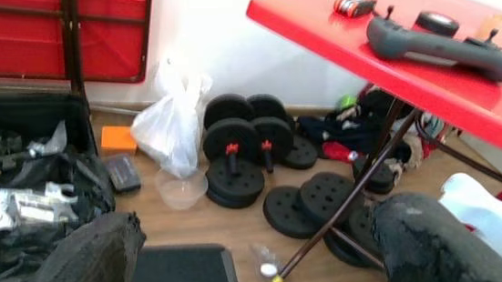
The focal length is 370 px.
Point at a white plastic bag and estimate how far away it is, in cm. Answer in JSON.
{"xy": [166, 131], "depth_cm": 127.3}
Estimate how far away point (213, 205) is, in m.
1.217
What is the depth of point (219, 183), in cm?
120.7
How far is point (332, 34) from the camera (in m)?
0.543
